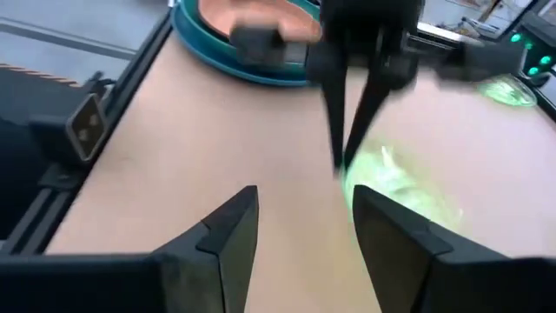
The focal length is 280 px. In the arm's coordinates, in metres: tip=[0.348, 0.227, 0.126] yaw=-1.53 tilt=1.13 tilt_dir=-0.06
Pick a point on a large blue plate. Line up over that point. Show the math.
Large blue plate: at (211, 56)
Where the gripper would land: (255, 304)
Gap right in the picture ≈ -0.076 m
Gap up in the picture ≈ 0.269 m
Picture right, in the arm's axes = (cos(yaw), sin(yaw)) = (cos(-1.53), sin(-1.53)) = (0.041, -0.999)
Picture up, in the arm's axes = (-sin(yaw), cos(yaw)) = (0.999, 0.041)
Move = gap right × picture right + gap up × picture up = -0.076 × (0.041, -0.999) + 0.269 × (0.999, 0.041) = (0.266, 0.087) m
Goal = tip + move = (0.348, 0.227) + (0.266, 0.087) = (0.614, 0.314) m
Length of the move = √(0.266² + 0.087²) = 0.280 m
Already lined up (within 0.02 m)? 0.280 ≥ 0.02, so no
